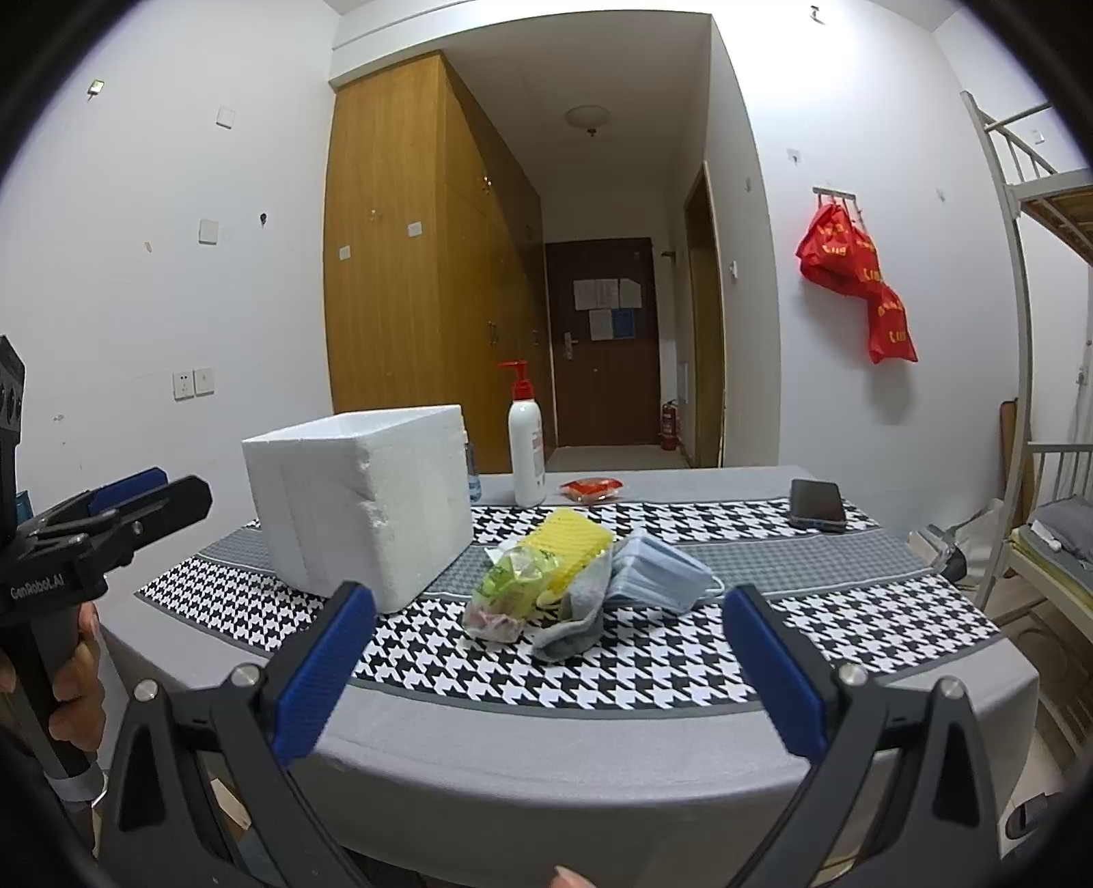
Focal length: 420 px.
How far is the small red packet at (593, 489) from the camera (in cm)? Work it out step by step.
Actual size: about 8.7 cm
Opposite edges: (562, 494), (622, 486)
Size in the image = sqrt((622 - 562)^2 + (494 - 486)^2) = 61 px
Distance from the camera = focal length * actual size / size in the image = 420 * 8.7 / 61 = 59.9 cm
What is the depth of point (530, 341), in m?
3.210
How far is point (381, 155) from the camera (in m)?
1.387
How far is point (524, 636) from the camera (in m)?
0.309
